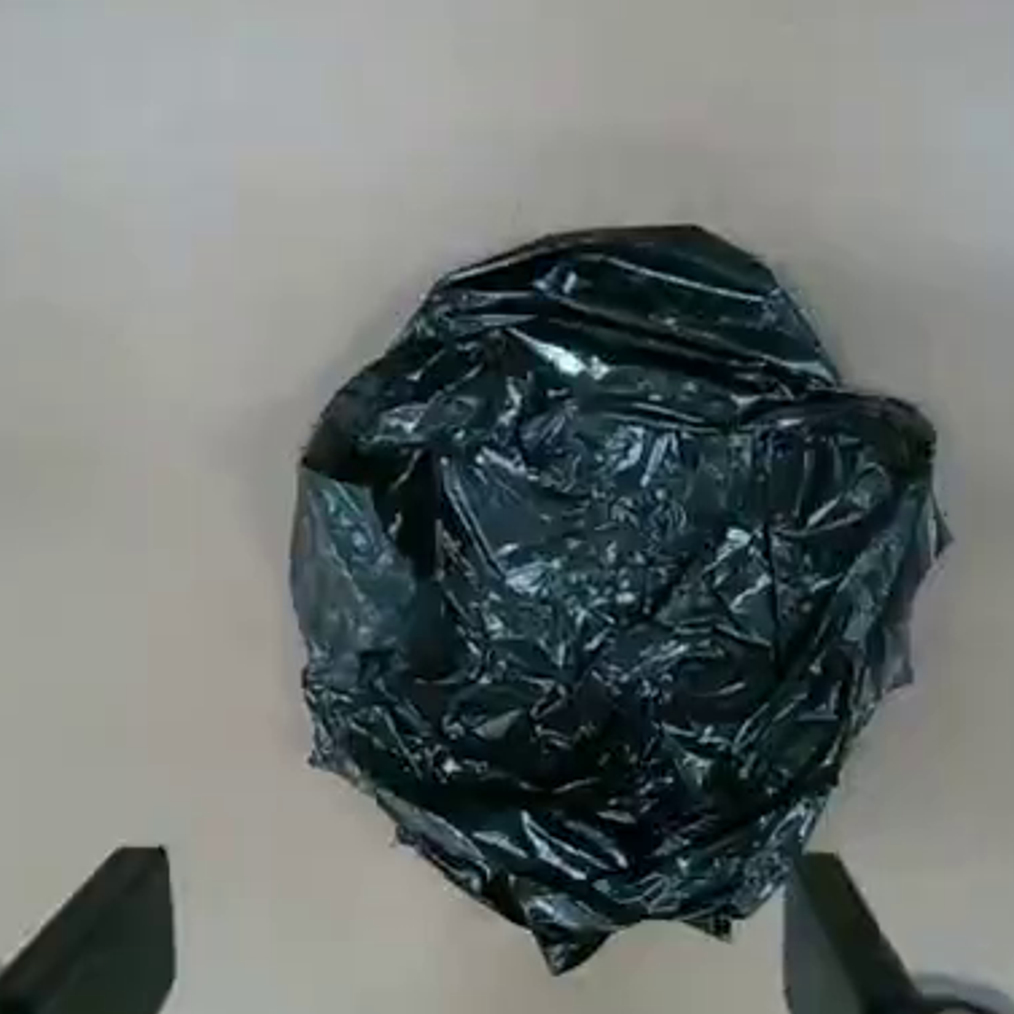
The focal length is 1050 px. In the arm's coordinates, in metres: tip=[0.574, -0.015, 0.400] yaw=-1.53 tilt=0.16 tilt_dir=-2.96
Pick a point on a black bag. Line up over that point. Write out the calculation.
Black bag: pixel (617, 585)
Going straight down, the gripper lands at: (518, 415)
Offset right in the image ≈ 0.052 m
Offset up in the image ≈ -0.096 m
Image right, in the arm's axes = (cos(yaw), sin(yaw)) = (cos(-1.53), sin(-1.53)) = (0.041, -0.999)
Image up, in the arm's axes = (-sin(yaw), cos(yaw)) = (0.999, 0.041)
Move = offset right × image right + offset up × image up = 0.052 × (0.041, -0.999) + (-0.096) × (0.999, 0.041) = (-0.094, -0.056) m
Target = tip + move = (0.574, -0.015) + (-0.094, -0.056) = (0.480, -0.071) m
Length of the move = √((-0.094)² + (-0.056)²) = 0.109 m
Lined up already (within 0.02 m)? 0.109 ≥ 0.02, so no
